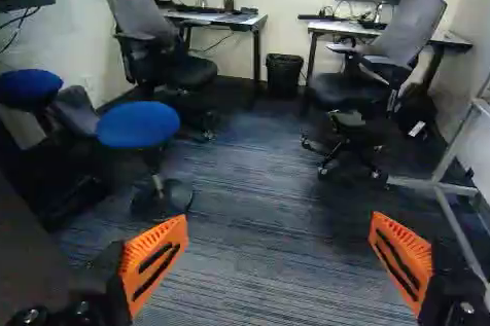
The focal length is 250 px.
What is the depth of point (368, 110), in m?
1.430
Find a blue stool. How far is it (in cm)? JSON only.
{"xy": [27, 91], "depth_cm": 122.8}
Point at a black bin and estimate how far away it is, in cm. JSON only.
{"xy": [283, 68], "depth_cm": 239.7}
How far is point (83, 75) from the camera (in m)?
1.932
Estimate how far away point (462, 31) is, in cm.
194.3
